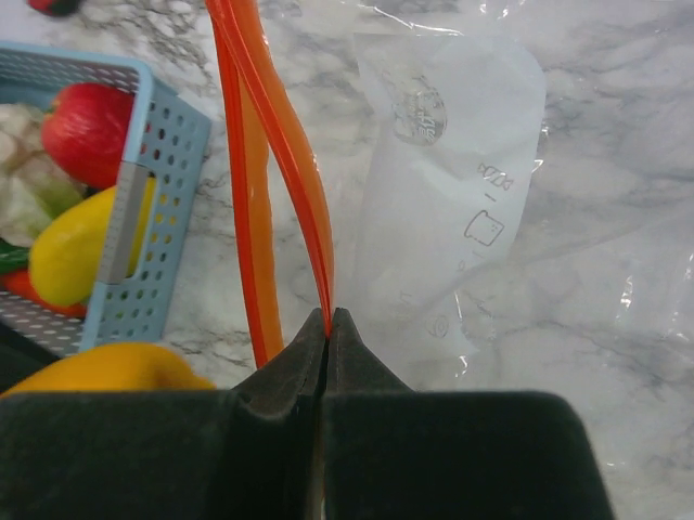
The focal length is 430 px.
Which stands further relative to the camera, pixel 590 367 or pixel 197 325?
pixel 197 325

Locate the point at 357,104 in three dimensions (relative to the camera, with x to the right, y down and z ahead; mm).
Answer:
(5, -116, 311)

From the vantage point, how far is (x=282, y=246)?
32.5 centimetres

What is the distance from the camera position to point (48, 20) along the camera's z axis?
41.0 cm

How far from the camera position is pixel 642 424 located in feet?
0.819

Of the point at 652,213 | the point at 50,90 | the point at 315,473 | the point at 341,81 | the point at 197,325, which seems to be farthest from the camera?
the point at 50,90

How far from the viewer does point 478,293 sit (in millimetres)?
280

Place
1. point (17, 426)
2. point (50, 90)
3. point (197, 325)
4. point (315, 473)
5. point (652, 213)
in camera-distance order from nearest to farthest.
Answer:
point (17, 426) → point (315, 473) → point (652, 213) → point (197, 325) → point (50, 90)

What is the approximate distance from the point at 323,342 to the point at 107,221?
25.2 centimetres

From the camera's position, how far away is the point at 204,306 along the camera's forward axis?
13.55 inches

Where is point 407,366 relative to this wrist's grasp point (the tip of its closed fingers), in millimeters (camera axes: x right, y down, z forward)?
(45, 51, 139)

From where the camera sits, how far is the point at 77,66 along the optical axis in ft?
0.994

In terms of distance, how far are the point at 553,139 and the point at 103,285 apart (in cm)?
30.2

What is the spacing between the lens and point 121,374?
0.382 ft

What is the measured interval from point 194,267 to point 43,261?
0.102 m

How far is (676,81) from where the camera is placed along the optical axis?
25.1 cm

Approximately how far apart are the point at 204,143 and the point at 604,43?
0.957 ft

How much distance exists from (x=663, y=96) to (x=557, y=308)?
0.141 m

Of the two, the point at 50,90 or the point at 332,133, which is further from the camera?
the point at 50,90

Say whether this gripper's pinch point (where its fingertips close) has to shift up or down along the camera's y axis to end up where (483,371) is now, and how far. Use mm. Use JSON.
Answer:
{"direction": "down", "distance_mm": 52}

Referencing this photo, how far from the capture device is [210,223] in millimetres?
345

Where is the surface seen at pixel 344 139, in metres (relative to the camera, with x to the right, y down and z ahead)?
(-0.004, -0.091, 0.313)

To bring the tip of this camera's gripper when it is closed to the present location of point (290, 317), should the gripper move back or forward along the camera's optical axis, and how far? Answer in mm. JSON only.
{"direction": "forward", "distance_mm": 171}

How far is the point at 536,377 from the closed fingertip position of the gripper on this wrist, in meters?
0.180

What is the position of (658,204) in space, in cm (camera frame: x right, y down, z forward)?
(18.5, -3.5, 25.2)

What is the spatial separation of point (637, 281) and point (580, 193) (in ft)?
0.205
